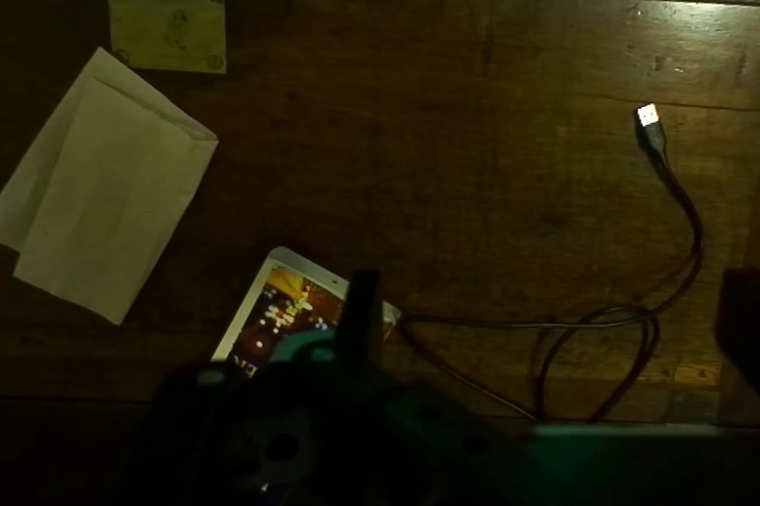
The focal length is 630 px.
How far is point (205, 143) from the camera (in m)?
0.447
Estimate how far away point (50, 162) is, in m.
0.452
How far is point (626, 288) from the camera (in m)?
0.483
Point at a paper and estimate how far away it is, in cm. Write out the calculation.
Pixel: (88, 205)
Endpoints: (32, 144), (169, 236)
Apparent size = sqrt((169 - 32)^2 + (236 - 144)^2) = 165 px
Real size: about 11.5 cm
Distance = focal length * real size / apparent size = 630 * 11.5 / 165 = 43.9 cm
